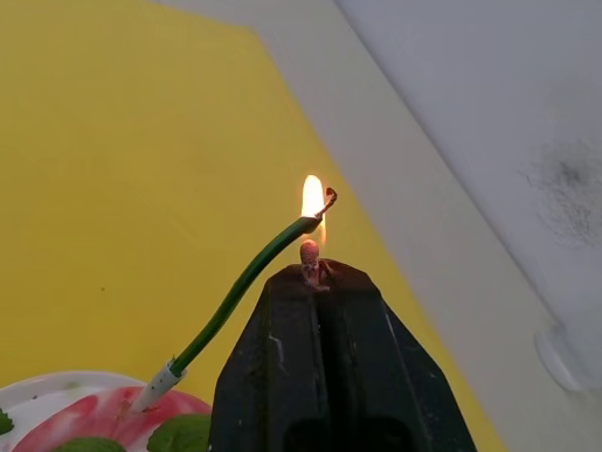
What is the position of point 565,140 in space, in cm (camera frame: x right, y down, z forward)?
(35.4, -11.4, 62.9)

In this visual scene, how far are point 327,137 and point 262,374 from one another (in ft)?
1.42

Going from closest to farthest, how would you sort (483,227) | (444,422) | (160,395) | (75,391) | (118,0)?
1. (444,422)
2. (160,395)
3. (75,391)
4. (118,0)
5. (483,227)

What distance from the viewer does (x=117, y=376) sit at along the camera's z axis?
17.9 cm

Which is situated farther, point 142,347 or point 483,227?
point 483,227

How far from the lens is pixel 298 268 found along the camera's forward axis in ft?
0.29

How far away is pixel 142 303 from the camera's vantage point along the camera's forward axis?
0.785 feet

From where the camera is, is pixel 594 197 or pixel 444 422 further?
pixel 594 197

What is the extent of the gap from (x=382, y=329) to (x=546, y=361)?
532mm

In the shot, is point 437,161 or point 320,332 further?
point 437,161

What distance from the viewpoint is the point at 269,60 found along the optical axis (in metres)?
0.49

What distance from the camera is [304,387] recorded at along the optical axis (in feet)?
0.20

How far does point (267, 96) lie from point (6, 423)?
0.37 metres

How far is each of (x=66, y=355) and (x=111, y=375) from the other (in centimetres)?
3.8

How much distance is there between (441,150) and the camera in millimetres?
677

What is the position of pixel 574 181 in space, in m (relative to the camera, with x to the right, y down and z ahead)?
(0.363, -0.059, 0.625)

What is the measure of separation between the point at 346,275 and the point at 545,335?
0.55m

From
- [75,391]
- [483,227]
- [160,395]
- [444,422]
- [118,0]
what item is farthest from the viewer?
[483,227]

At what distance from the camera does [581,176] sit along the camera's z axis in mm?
619

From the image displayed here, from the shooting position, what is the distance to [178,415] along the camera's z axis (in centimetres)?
13.9

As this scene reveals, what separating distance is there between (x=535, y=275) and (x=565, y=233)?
73 mm

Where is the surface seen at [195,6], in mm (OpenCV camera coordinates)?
(-109, -227, 464)

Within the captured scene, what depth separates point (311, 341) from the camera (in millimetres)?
69
